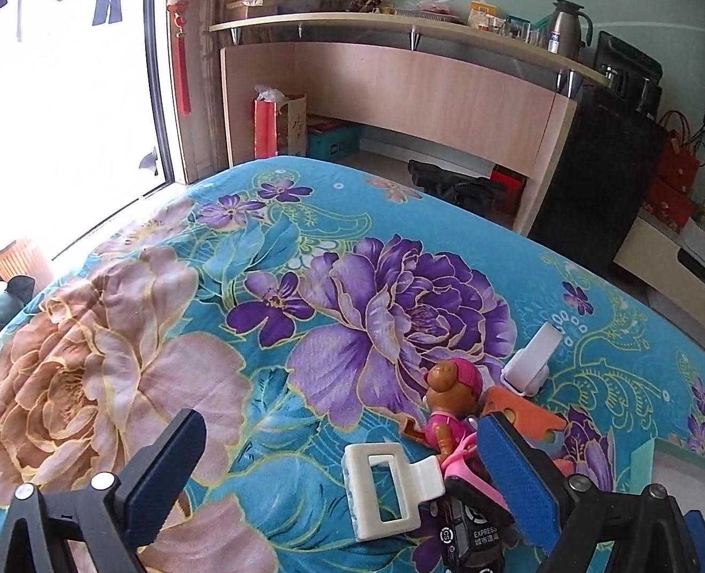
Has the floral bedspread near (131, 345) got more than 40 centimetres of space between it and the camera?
no

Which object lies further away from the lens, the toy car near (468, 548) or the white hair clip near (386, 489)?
the white hair clip

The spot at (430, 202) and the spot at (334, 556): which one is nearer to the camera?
the spot at (334, 556)

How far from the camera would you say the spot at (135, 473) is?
about 6.1 centimetres

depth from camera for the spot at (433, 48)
about 119.5 centimetres

